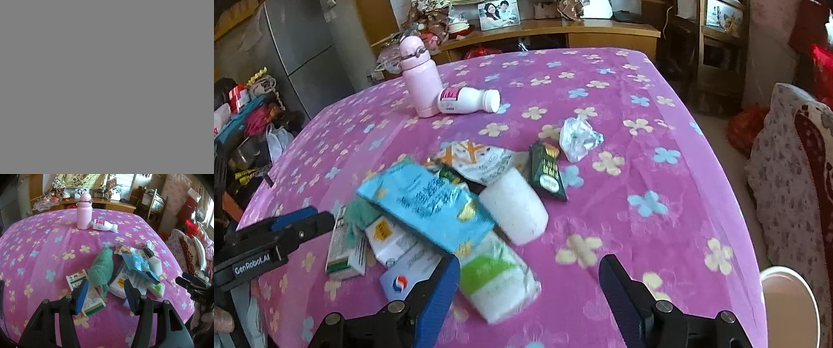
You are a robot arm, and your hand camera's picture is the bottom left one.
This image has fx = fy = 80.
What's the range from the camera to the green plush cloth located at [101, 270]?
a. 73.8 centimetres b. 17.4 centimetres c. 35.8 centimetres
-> b. 17.4 centimetres
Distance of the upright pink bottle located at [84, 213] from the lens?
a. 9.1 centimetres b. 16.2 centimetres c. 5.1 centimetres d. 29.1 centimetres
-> d. 29.1 centimetres
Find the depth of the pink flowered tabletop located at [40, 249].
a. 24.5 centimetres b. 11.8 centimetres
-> a. 24.5 centimetres
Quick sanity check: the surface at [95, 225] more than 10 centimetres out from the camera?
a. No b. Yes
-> b. Yes
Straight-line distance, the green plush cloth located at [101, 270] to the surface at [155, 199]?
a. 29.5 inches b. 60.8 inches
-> b. 60.8 inches
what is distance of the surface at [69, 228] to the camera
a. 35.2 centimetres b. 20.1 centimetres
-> a. 35.2 centimetres
